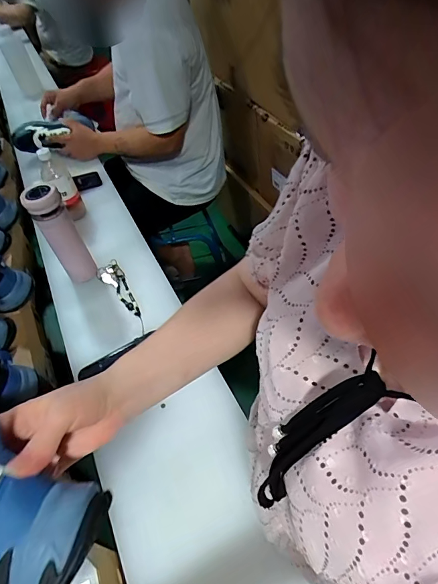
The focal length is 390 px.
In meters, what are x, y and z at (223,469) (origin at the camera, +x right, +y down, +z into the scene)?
(0.007, 0.275, 0.602)

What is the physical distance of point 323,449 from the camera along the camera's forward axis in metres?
0.26

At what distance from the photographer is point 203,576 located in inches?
20.32

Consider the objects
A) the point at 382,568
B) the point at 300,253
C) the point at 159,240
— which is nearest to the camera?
the point at 382,568

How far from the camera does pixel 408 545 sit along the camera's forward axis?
7.91 inches

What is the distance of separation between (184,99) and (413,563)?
3.907 ft

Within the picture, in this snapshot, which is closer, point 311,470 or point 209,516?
point 311,470

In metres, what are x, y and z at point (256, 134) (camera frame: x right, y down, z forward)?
(0.128, -0.533, 1.316)

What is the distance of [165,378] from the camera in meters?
0.38

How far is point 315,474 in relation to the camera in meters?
0.26

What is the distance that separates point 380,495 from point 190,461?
43.3 cm

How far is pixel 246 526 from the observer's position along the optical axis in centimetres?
56.5

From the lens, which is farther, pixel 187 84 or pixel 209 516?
pixel 187 84

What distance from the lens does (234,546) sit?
0.54 meters

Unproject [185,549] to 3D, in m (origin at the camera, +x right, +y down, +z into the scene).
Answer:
(-0.046, 0.357, 0.537)

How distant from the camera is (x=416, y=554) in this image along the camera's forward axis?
19.8cm

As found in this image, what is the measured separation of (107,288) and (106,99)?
971 millimetres

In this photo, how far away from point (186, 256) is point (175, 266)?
0.07 metres

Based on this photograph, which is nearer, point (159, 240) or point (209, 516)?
point (209, 516)

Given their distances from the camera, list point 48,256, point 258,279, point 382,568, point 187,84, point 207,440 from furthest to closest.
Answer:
point 187,84, point 48,256, point 207,440, point 258,279, point 382,568

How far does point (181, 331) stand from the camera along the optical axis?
0.40m

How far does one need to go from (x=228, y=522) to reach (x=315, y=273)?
450 mm

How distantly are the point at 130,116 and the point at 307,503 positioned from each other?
1.18m
